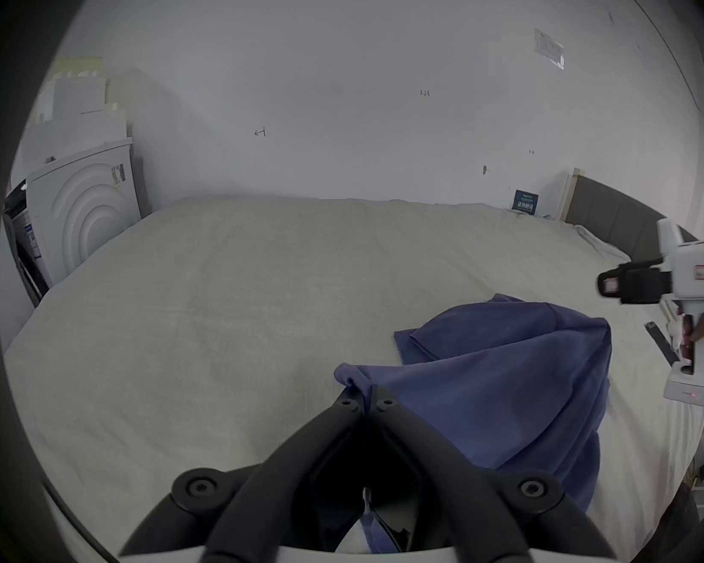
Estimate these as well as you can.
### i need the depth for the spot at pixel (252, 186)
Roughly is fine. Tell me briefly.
Maybe 93 cm.

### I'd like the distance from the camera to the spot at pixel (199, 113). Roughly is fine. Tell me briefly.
The spot at pixel (199, 113) sits about 72 cm away.

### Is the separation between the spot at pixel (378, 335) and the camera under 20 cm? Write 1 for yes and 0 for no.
0

